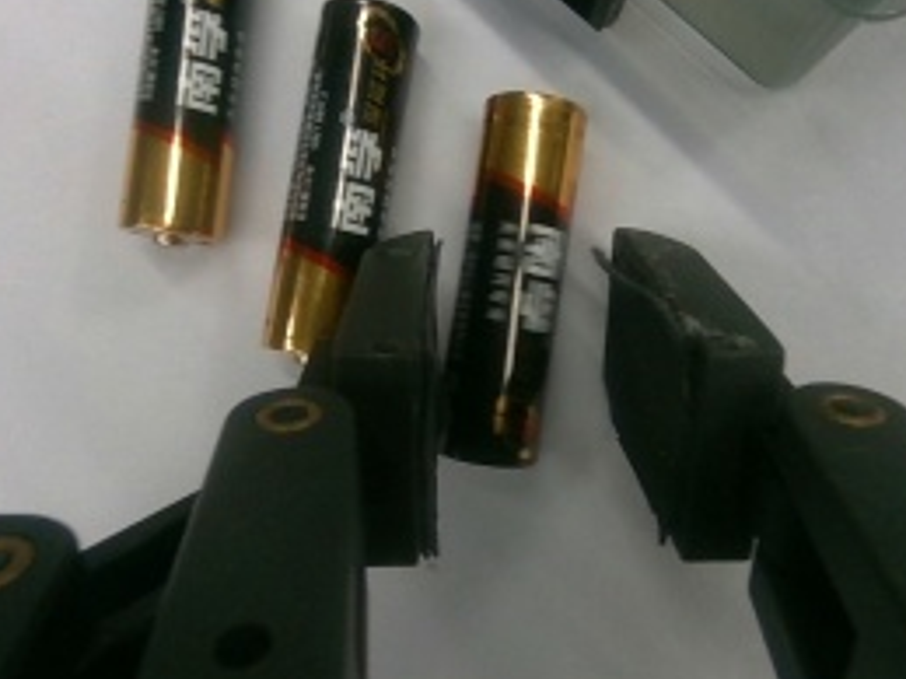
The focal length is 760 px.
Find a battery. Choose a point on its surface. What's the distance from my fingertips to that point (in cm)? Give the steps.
Where the fingertips would meet: at (527, 369), depth ≈ 11.2 cm
Battery: at (176, 187), depth ≈ 10.3 cm
Forward = object depth - fingertip depth = 10.3 - 11.2 = -0.9 cm
Right of the fingertips ≈ -4.8 cm
Down from the fingertips ≈ -2.5 cm
Distance = sqrt(forward^2 + right^2 + down^2) = sqrt((-0.9)^2 + (-4.8)^2 + (-2.5)^2) = 5.5 cm
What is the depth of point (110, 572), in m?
0.065
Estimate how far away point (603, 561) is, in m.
0.107
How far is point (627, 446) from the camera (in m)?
0.091
